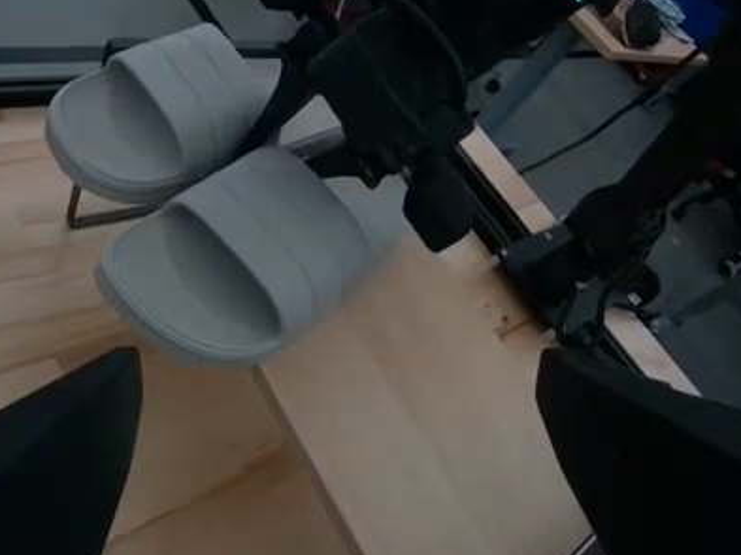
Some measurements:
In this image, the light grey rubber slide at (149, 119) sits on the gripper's left.
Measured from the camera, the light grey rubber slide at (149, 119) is 363 millimetres away.
